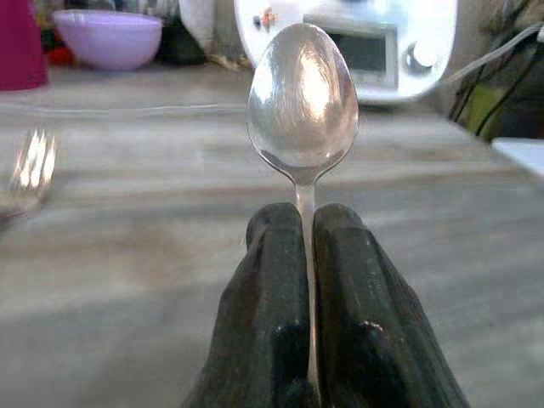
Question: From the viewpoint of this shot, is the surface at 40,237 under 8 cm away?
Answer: Nope.

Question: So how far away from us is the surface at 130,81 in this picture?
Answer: 44.9 cm.

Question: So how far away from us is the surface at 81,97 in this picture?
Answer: 37.7 cm.

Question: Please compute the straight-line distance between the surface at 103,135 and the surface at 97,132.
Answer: 0.9 cm.

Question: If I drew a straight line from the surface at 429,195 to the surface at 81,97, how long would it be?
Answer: 36.8 cm.

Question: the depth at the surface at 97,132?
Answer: 30.5 cm.

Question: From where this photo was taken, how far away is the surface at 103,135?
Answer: 30.1 cm.

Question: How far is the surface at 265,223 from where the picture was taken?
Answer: 8.4 cm.

